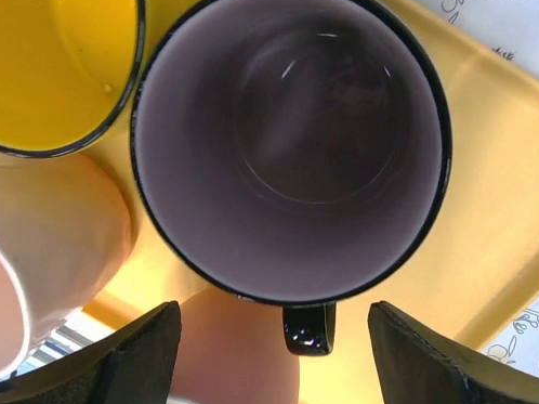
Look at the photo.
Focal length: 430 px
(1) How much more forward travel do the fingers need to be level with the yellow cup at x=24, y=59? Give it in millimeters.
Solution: 87 mm.
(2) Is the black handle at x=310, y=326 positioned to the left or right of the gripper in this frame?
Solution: Right.
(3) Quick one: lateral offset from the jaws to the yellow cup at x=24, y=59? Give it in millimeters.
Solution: Left by 101 mm.
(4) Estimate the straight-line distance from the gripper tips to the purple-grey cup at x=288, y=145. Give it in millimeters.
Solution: 78 mm.
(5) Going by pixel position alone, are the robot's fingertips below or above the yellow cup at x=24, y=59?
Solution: Below.
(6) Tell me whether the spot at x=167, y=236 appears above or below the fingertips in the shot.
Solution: Above.
